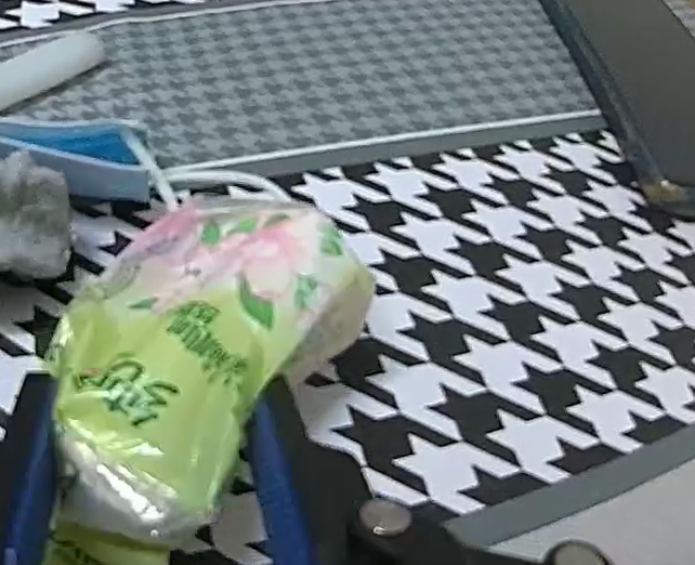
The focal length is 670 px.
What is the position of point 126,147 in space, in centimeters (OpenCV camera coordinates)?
(-6.7, -4.1, 19.1)

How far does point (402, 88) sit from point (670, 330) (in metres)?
0.131

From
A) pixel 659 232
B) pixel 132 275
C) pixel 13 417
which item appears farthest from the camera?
pixel 659 232

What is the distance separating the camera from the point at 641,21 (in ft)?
0.928

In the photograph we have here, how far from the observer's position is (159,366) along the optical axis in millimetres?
106

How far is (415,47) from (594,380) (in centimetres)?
16.0

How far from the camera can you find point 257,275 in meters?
0.122

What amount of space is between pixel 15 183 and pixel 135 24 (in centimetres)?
14.3

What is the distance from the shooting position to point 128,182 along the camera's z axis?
0.181 meters

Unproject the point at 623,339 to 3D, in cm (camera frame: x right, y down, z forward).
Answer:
(8.1, 1.7, 18.0)

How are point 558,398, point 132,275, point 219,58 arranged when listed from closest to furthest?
point 132,275 → point 558,398 → point 219,58

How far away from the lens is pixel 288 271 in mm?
125

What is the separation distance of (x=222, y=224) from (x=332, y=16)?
0.180 m

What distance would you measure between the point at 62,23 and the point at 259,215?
0.635 ft

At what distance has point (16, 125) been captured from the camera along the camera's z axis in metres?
0.170

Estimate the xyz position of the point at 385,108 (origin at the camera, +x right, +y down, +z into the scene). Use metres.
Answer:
(0.015, -0.062, 0.236)

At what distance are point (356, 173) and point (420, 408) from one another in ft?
0.274

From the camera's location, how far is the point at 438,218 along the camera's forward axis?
0.664ft

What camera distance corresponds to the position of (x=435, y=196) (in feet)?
0.683

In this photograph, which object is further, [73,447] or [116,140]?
[116,140]

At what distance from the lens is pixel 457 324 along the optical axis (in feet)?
0.585

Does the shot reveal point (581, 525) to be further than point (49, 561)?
Yes

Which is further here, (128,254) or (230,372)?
(128,254)
